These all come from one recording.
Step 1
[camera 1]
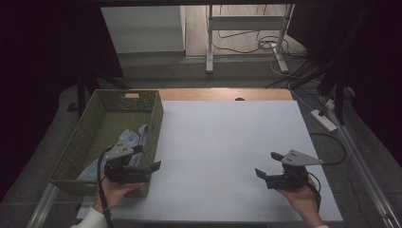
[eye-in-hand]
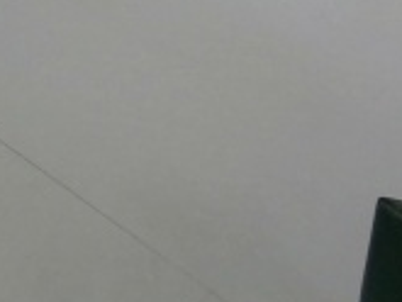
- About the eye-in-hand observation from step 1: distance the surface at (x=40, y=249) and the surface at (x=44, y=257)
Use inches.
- 0.2 in.
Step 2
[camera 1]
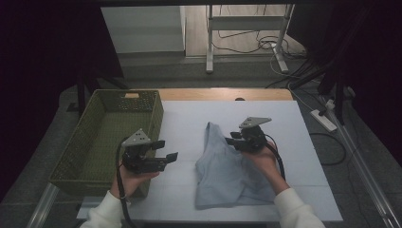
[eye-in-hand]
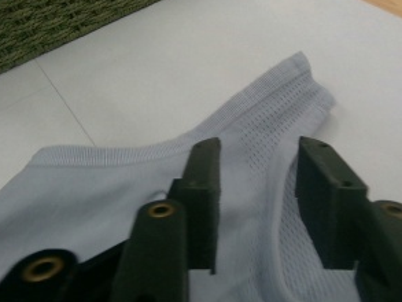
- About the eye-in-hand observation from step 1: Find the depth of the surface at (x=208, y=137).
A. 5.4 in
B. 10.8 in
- B
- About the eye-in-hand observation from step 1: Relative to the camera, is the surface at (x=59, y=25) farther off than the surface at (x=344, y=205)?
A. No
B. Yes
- B
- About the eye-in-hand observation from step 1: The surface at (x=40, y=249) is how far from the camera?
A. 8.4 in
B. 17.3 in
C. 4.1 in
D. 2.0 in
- A
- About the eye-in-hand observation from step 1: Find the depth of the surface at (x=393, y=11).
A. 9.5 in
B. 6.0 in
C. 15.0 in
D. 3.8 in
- C
